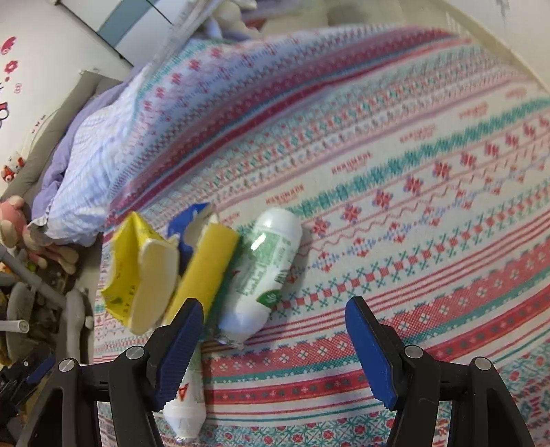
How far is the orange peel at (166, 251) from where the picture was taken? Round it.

no orange peel in this image

distance camera the surface at (258, 214)
Round it.

24 cm

Find a yellow wrapper. Give the pixel, then the depth in cm.

(138, 272), 19 cm

From where this photo was taken, how far away is the surface at (364, 196)? Round it.

19 cm

For this image, determine the depth of the smaller white tube. Round it.

14 cm

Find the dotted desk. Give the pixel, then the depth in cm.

dotted desk not visible

